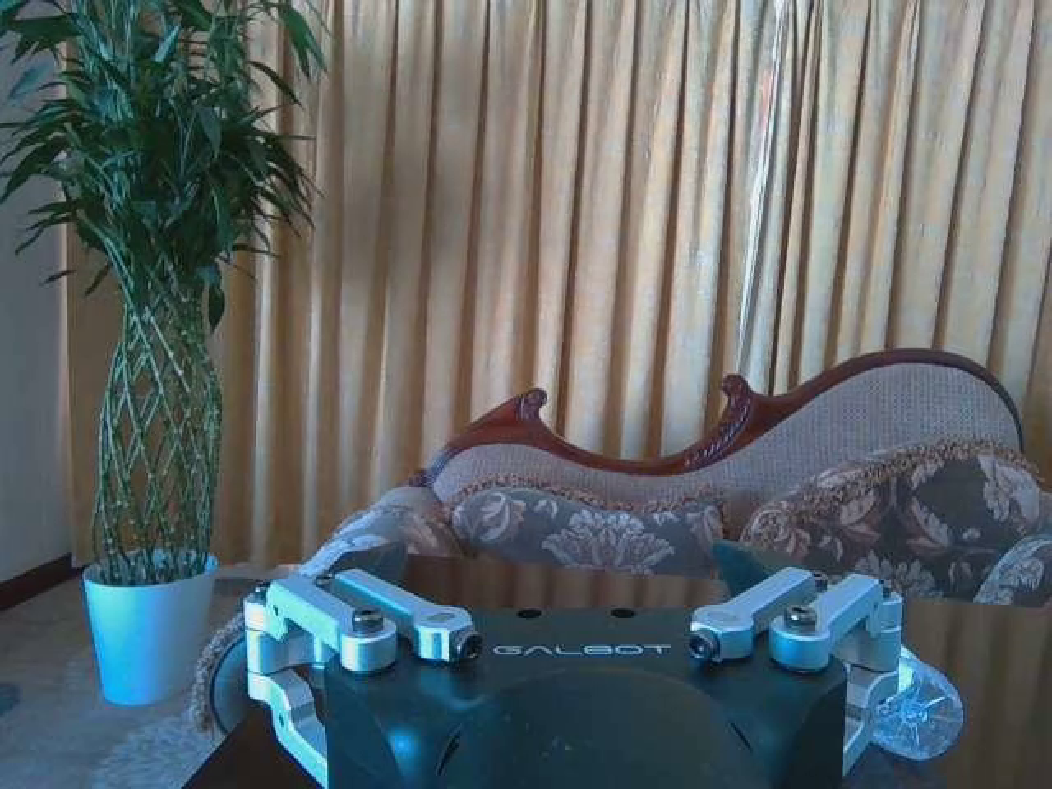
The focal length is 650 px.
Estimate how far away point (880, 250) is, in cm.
230.9
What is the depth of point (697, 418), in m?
2.35
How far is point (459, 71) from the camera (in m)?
2.29
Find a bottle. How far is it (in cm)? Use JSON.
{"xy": [918, 719], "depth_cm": 38.9}
